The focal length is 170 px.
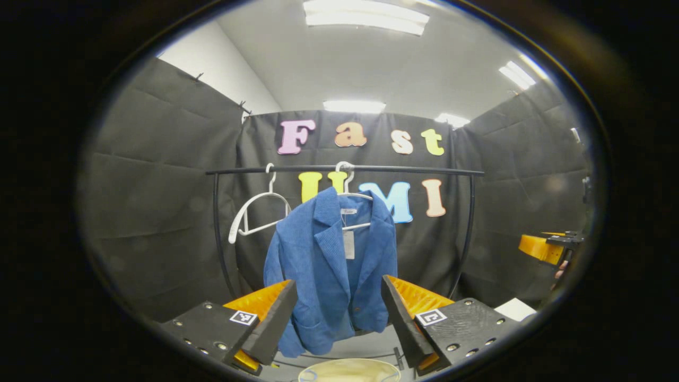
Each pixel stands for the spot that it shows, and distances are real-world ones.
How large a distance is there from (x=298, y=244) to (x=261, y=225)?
2.850 ft

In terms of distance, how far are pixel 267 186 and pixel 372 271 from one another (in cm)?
96.8

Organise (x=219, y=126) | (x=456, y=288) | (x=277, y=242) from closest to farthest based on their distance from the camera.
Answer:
(x=277, y=242) < (x=456, y=288) < (x=219, y=126)

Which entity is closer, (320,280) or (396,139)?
(320,280)

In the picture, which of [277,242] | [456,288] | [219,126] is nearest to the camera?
[277,242]

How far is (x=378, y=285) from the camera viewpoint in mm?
450

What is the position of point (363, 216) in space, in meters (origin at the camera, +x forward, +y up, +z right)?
(0.516, -0.080, 0.077)

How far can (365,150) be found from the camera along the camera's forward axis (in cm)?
121.3

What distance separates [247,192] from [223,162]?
322 mm

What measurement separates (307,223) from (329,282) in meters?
0.18

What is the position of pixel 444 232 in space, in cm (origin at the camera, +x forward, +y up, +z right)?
(104.2, -32.6, 77.6)

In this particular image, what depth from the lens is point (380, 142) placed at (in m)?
1.22

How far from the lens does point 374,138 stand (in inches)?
48.24

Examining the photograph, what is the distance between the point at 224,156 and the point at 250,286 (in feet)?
3.79

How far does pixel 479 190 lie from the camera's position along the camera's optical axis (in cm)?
87.0

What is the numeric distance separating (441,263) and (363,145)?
1.18m

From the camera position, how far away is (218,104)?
92.3 cm

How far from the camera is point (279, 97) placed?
90.64 inches

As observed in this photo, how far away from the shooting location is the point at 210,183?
899mm

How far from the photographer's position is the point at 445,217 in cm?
105.9

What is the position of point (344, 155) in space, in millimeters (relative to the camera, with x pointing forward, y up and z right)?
(1207, 318, 43)

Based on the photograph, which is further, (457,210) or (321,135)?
(321,135)

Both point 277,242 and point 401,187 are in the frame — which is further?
point 401,187
